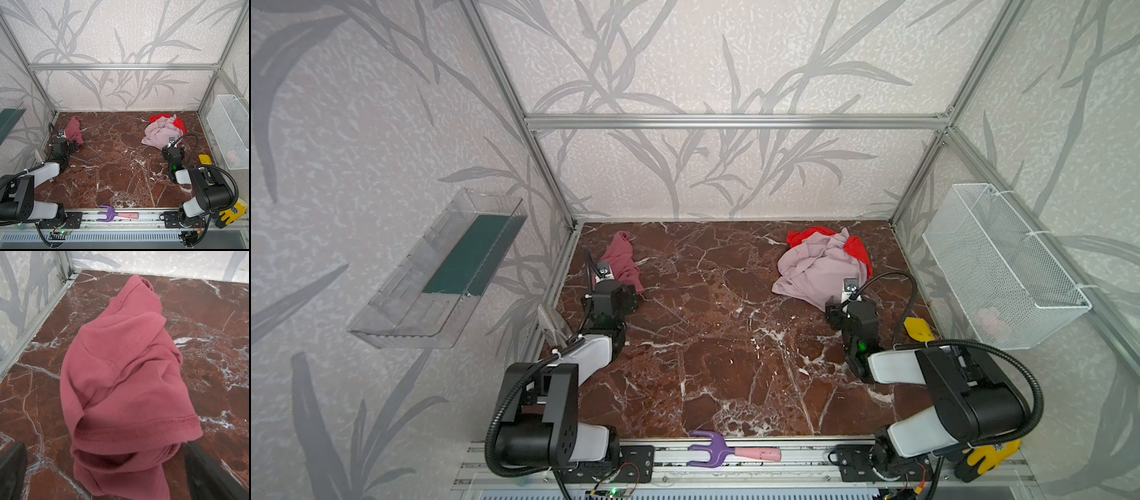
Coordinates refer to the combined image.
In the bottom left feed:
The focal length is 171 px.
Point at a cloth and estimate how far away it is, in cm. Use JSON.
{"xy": [122, 374], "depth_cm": 18.9}
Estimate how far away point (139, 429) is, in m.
0.143
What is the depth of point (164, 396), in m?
0.149
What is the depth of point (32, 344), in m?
0.288
